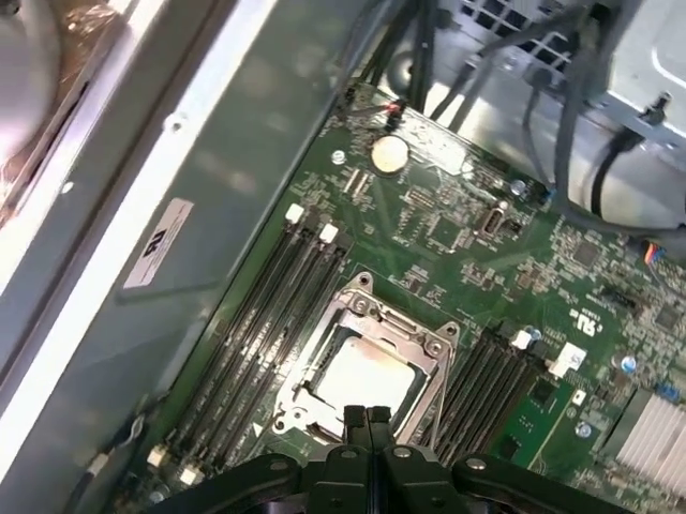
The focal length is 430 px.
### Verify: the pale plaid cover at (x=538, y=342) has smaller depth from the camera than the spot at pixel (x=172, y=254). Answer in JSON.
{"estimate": null}

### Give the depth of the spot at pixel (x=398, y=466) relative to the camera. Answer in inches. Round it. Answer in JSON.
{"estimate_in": 4}

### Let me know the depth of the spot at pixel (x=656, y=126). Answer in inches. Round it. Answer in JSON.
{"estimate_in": 6}

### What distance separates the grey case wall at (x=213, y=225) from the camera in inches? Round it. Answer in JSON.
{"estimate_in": 6}

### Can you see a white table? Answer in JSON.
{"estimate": false}

